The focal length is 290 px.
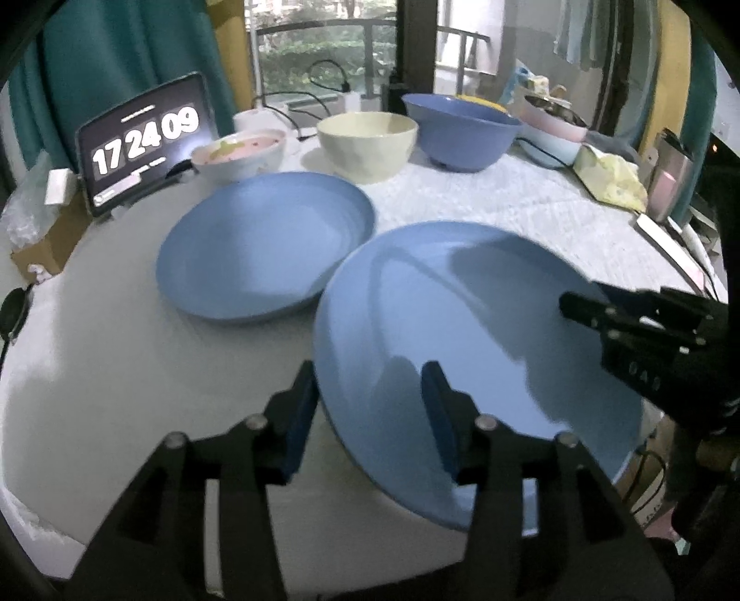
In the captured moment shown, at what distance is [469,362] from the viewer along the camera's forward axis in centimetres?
14.6

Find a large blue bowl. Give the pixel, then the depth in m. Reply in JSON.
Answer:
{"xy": [462, 134], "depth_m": 0.265}

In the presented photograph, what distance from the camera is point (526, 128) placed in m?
0.336

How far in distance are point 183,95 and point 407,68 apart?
0.454 metres

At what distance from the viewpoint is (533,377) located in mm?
138

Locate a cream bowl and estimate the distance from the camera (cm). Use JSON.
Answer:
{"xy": [365, 148], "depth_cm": 25.9}

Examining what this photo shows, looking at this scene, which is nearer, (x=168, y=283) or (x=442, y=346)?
(x=442, y=346)

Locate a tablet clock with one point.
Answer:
(143,138)

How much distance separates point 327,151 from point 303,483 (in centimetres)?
30.5

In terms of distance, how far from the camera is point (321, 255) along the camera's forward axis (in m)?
0.224

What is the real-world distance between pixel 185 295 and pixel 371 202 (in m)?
0.170

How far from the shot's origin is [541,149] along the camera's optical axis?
0.335m

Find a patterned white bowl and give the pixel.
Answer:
[238, 154]

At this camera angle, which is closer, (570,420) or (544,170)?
(570,420)

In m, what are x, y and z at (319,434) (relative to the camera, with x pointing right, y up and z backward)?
(-0.025, -0.072, -0.137)

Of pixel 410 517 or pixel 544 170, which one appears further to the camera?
pixel 544 170

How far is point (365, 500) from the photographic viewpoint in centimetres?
11.4

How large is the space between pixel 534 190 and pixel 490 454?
14.36 inches

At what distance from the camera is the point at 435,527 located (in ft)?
0.338

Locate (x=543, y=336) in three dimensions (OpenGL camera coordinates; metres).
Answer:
(0.112, -0.024, -0.155)

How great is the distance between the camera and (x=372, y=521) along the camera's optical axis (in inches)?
4.21
